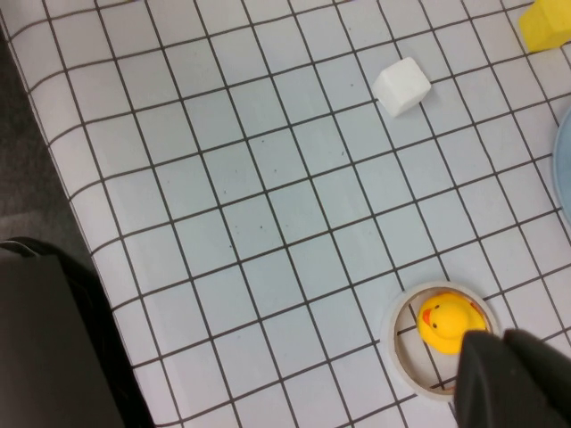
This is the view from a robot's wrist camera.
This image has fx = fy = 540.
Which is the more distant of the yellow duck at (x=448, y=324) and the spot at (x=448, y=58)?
the spot at (x=448, y=58)
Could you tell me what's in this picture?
A white surface with a black grid holds a yellow rubber duck in a round, shallow dish, a white cube, a yellow block and part of a blue round object, with dark objects at the lower edges.
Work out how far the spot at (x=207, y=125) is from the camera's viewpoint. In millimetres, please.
approximately 454 millimeters
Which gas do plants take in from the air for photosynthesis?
Carbon dioxide
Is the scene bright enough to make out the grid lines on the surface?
Yes, the lines are clearly visible.
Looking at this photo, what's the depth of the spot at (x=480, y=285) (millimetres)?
approximately 455 millimeters
